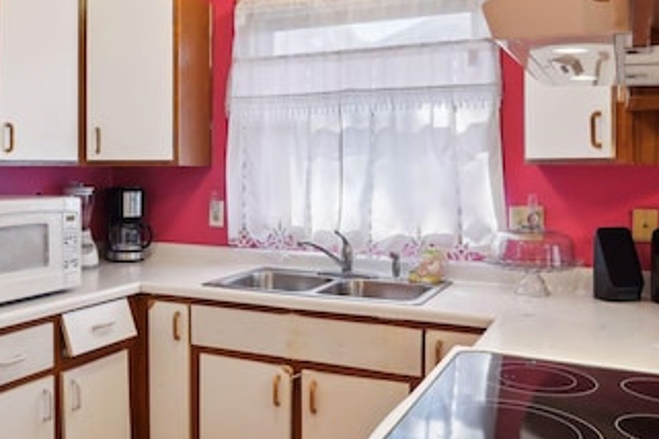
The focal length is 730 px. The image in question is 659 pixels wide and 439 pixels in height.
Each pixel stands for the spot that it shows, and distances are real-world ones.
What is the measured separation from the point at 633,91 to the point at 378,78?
56.6 inches

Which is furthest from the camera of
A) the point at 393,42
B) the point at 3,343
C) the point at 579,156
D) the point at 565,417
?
the point at 393,42

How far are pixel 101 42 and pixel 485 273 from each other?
1.74 m

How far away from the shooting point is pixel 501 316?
2.23 m

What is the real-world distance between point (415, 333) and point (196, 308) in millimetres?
786

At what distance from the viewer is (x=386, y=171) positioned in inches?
117

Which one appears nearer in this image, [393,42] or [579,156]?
[579,156]

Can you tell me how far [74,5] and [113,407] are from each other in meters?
1.55

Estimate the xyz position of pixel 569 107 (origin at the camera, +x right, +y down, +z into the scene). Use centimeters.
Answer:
(75, -36, 246)

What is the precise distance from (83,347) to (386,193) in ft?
4.33

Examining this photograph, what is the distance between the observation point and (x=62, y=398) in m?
2.32

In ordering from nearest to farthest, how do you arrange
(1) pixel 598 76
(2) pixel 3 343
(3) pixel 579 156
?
(1) pixel 598 76, (2) pixel 3 343, (3) pixel 579 156

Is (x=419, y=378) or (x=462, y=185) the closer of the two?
(x=419, y=378)

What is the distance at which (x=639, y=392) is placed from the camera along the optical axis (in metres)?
1.53

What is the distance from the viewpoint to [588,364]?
1.71m

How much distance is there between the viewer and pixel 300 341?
250 cm

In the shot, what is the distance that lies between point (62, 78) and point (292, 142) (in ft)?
3.22

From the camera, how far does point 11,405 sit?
2111mm

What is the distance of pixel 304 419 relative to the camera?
253 centimetres

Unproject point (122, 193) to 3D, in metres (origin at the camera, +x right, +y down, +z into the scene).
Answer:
(-0.93, -0.11, 3.20)

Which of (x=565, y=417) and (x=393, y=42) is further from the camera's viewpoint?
(x=393, y=42)

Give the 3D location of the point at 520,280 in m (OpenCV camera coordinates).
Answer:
(0.66, 0.21, 2.76)

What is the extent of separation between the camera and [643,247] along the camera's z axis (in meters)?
2.72
